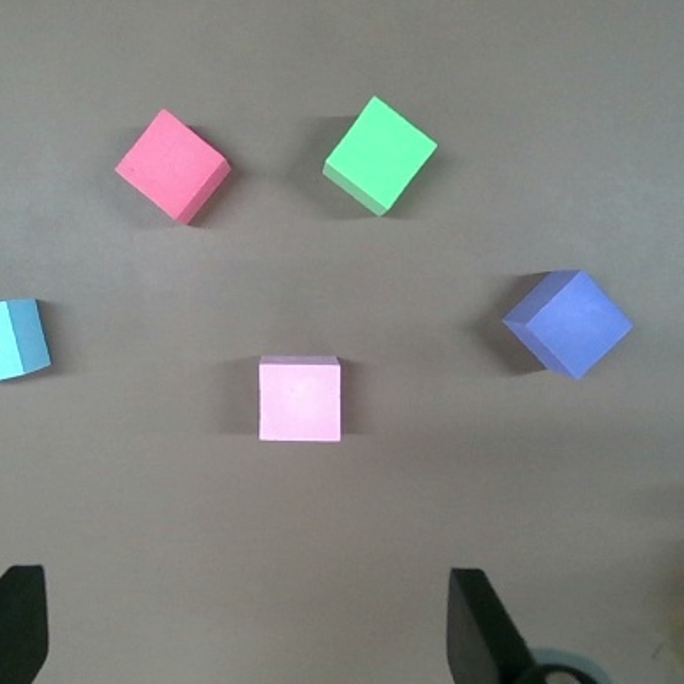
1. Going by the picture, should the pink block seen at [171, 164] be shifted right or left to make it more off-centre?
Left.
2. If you rotated this photo by 180 degrees, would the pink block seen at [171, 164] be the lower of the two, compared with the purple block seen at [568, 319]?
Yes.
3. In which direction, rightward or leftward from the camera, would a sideways sweep of the green block seen at [379, 156] bring it into contact with the pink block seen at [171, 164]?
Leftward.
4. If the purple block seen at [568, 319] were shoved sideways into the green block seen at [379, 156], which side of the purple block seen at [568, 319] would take the hit, left or right, as the camera sees it?
Left.
5. A caption banner slides in from one edge of the photo. From which edge, bottom or top, must it come to cover the purple block seen at [568, 319] before the green block seen at [379, 156]?
Bottom.
